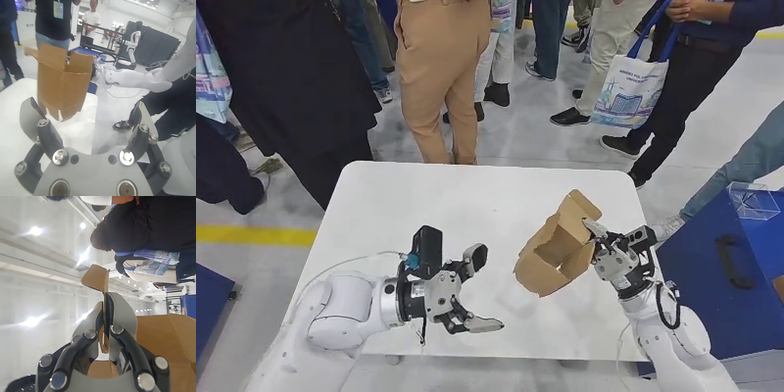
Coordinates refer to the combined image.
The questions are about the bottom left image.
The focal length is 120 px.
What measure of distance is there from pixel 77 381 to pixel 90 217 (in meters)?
5.303

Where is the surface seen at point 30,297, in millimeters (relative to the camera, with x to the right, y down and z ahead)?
(-2239, 75, 4035)

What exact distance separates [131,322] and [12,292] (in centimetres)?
451.1

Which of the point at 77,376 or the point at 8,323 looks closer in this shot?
the point at 77,376

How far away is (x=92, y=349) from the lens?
8.4 cm

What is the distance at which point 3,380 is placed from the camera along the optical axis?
2958 millimetres

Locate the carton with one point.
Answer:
[176, 346]

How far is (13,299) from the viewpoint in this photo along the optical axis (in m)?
3.684

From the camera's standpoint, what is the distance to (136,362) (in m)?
0.062

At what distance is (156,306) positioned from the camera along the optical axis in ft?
24.021

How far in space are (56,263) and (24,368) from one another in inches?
147.94

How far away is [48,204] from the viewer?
3.626 m

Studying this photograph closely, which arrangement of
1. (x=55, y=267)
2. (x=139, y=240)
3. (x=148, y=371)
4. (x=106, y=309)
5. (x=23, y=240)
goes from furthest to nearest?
(x=55, y=267) → (x=23, y=240) → (x=139, y=240) → (x=106, y=309) → (x=148, y=371)

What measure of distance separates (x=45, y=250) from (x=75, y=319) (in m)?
2.845

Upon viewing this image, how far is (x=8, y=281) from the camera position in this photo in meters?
3.712

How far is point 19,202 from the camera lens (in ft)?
10.550

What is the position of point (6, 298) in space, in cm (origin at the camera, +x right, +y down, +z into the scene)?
(-272.3, 11.5, 357.4)

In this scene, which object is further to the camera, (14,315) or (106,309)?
(14,315)
